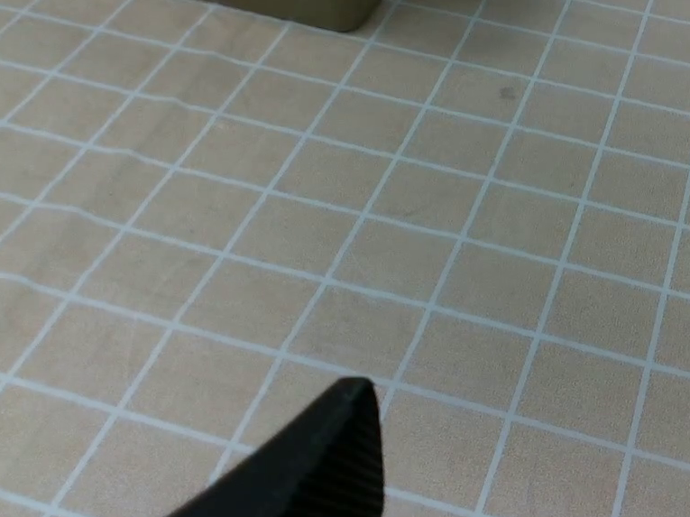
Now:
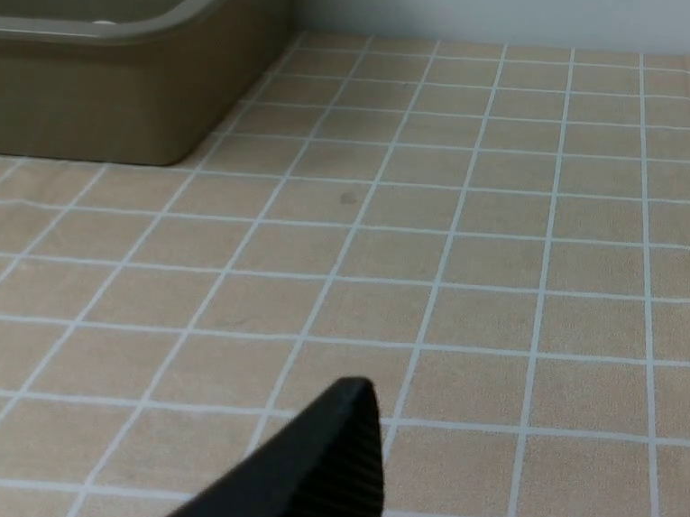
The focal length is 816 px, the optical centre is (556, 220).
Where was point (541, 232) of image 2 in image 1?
[687, 159]
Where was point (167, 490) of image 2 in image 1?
[347, 366]
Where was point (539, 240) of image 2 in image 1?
[684, 168]
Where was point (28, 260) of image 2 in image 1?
[225, 118]
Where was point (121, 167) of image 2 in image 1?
[302, 27]
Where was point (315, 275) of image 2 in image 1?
[474, 174]
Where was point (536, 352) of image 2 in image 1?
[668, 288]
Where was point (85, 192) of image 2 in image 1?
[270, 51]
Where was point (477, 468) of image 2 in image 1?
[605, 394]
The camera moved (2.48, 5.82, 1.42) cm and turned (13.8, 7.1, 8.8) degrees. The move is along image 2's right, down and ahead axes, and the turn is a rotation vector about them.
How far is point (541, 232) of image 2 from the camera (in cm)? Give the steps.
Match in image 1: (687, 159)
Lens distortion: small
Without the rotation = (687, 159) rotated by (-13.8, -7.1, -8.8) degrees = (590, 344)
Parallax in y = 344 − 232 = 112 px
Pixels from centre = 344 − 220 = 124 px
Depth = (focal length × move down − pixels from centre × move ahead) ÷ parallax = (816 × 5.82 − 124 × 1.42) ÷ 112 = (4749.12 − 176.08) ÷ 112 = 4573.04 ÷ 112 = 40.8 cm
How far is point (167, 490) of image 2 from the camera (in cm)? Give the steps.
Match in image 1: (347, 366)
Lens distortion: small
Without the rotation = (347, 366) rotated by (-13.8, -7.1, -8.8) degrees = (257, 637)
Parallax in y = 637 − 490 = 147 px
Pixels from centre = 637 − 220 = 417 px
Depth = (focal length × move down − pixels from centre × move ahead) ÷ parallax = (816 × 5.82 − 417 × 1.42) ÷ 147 = (4749.12 − 592.14) ÷ 147 = 4156.98 ÷ 147 = 28.3 cm
